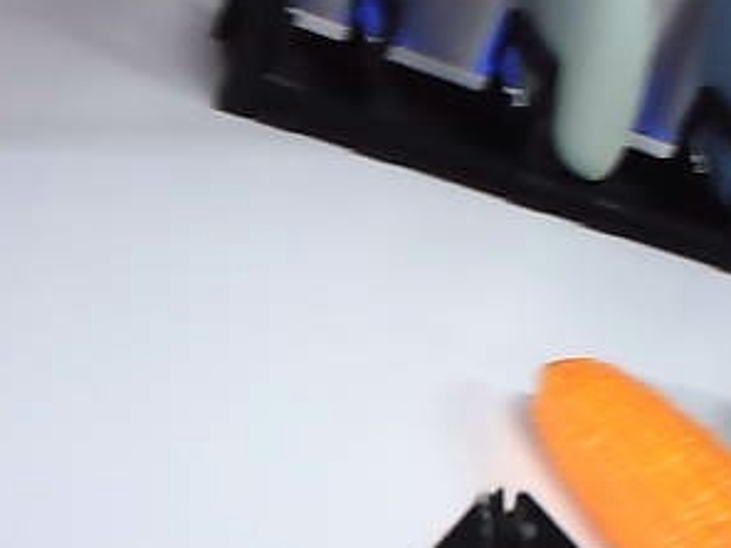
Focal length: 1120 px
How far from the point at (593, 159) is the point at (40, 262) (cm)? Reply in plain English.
Somewhere around 31.0 centimetres.

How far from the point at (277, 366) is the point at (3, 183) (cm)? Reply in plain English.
Somewhere around 12.4 centimetres.

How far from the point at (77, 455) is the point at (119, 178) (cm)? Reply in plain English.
Somewhere around 17.1 centimetres.

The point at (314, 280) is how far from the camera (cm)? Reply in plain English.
Maybe 45.1 centimetres.

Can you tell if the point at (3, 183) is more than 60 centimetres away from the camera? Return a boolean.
False

